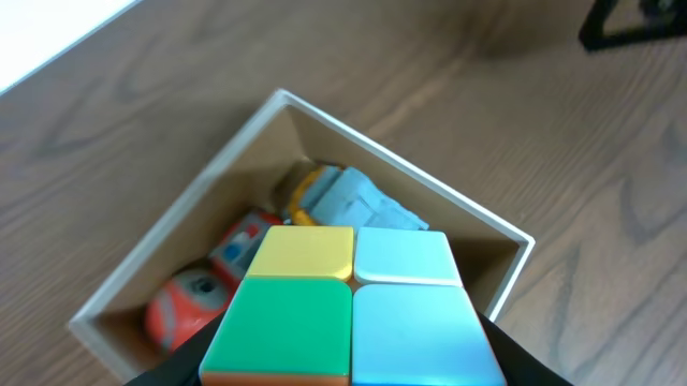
Estimate how far from the lens the surface at (379, 171) is. In millimeters, please. around 245 millimetres
Given the surface at (511, 194) and the surface at (649, 45), return the one closer to the camera. the surface at (511, 194)
Determine whether the surface at (98, 280) is positioned at a distance of less than 150 millimetres from the camera. no
Depth to the surface at (305, 245), please. In millimeters, please. around 98 millimetres
